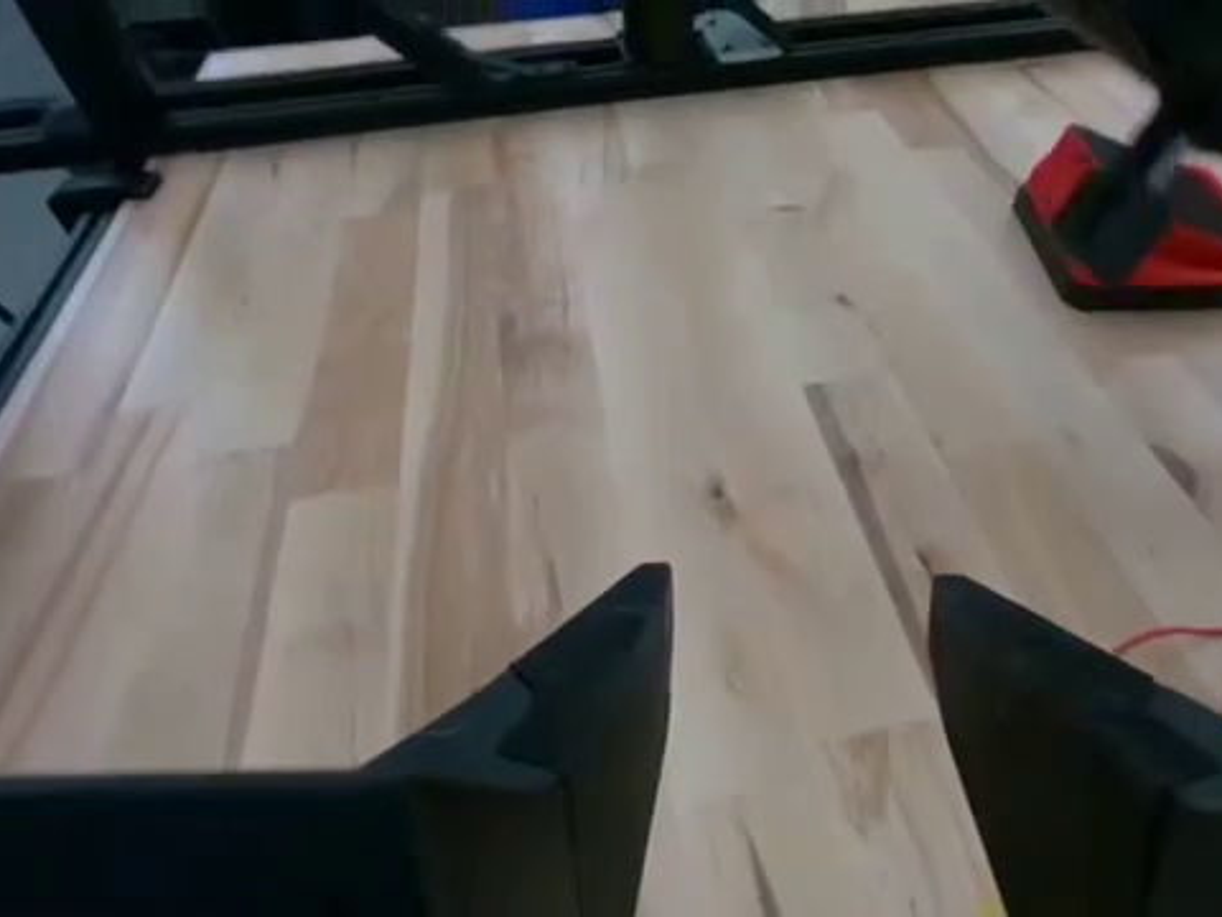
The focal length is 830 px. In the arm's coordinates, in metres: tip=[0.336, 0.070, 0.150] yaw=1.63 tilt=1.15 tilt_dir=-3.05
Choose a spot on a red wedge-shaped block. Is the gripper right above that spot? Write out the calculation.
Red wedge-shaped block: at (1218, 253)
Spot straight below the gripper: below the image
Gap right in the image ≈ 0.218 m
Gap up in the image ≈ 0.292 m
Image right, in the arm's axes = (cos(yaw), sin(yaw)) = (cos(1.63), sin(1.63)) = (-0.059, 0.998)
Image up, in the arm's axes = (-sin(yaw), cos(yaw)) = (-0.998, -0.059)
Move = gap right × image right + gap up × image up = 0.218 × (-0.059, 0.998) + 0.292 × (-0.998, -0.059) = (-0.304, 0.200) m
New position = tip + move = (0.336, 0.070) + (-0.304, 0.200) = (0.032, 0.270) m
Distance to move = √((-0.304)² + 0.200²) = 0.364 m
Lined up (within 0.02 m)? 0.364 ≥ 0.02, so no
